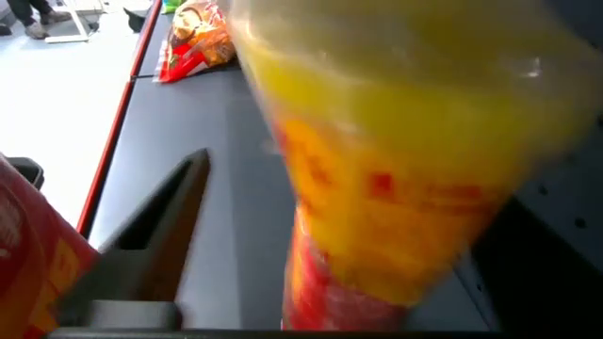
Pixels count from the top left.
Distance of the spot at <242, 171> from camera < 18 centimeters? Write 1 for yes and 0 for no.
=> 0
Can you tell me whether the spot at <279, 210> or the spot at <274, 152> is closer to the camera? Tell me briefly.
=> Closer: the spot at <279, 210>
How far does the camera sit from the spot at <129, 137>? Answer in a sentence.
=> I'd say 35.2 centimeters.
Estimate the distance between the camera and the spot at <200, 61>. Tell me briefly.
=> Roughly 43.8 centimeters from the viewpoint.
